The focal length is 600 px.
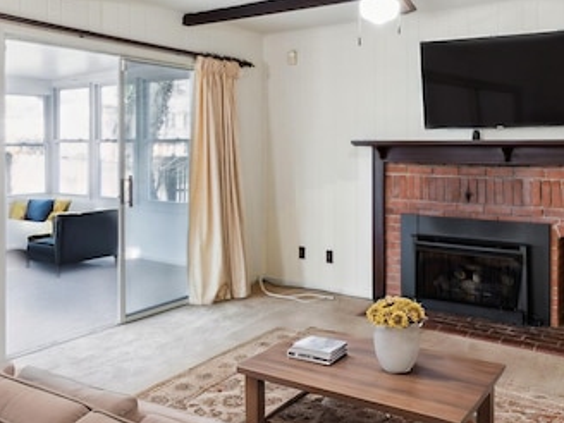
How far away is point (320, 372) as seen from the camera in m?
2.70

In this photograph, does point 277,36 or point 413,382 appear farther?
point 277,36

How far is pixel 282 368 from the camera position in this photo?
108 inches

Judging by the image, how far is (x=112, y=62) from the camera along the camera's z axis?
6697 millimetres

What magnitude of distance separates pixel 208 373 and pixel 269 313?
1.33m

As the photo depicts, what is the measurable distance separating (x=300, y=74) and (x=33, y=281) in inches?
136

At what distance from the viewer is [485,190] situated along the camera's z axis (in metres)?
4.57

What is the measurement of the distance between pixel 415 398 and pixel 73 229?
4788 mm

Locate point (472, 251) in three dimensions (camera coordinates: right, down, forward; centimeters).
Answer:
(149, 31, 467)

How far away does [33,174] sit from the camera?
313 inches

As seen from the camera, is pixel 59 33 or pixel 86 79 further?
pixel 86 79

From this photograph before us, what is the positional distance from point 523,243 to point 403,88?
157 centimetres

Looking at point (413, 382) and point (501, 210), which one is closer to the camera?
point (413, 382)

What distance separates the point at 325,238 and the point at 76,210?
3515mm

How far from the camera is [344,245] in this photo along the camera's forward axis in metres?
5.40

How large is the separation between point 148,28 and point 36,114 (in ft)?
13.3

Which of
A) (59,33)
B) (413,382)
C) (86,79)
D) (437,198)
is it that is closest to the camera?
(413,382)

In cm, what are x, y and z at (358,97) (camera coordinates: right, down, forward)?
(68, -101, 519)

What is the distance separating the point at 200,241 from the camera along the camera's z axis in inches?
202

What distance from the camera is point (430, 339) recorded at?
4227mm

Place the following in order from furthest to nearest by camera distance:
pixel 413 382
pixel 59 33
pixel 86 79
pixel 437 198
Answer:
pixel 86 79 > pixel 437 198 > pixel 59 33 > pixel 413 382

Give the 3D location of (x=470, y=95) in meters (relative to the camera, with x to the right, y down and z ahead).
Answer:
(1.45, -0.90, 4.52)

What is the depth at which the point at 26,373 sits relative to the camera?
5.89 ft
